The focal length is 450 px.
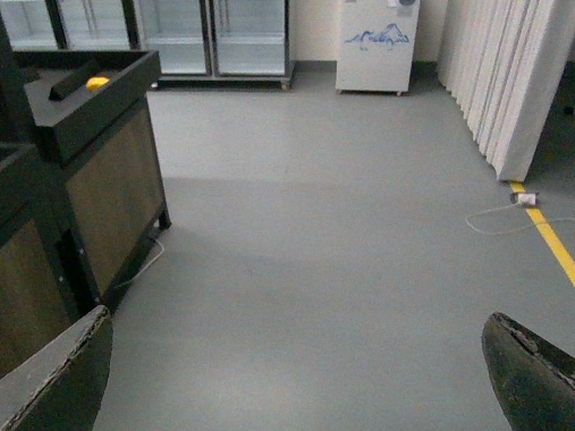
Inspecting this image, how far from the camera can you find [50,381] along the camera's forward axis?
7.1 cm

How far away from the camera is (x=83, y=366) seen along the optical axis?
8.1 centimetres

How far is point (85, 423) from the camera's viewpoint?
83mm

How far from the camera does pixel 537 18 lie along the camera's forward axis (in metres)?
1.912

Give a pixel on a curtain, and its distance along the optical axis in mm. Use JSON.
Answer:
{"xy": [515, 48], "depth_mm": 2070}

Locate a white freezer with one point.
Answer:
[378,28]

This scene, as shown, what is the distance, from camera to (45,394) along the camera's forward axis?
0.070 m

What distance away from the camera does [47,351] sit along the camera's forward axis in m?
0.077

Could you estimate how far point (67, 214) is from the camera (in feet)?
3.537

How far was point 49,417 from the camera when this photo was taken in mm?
71
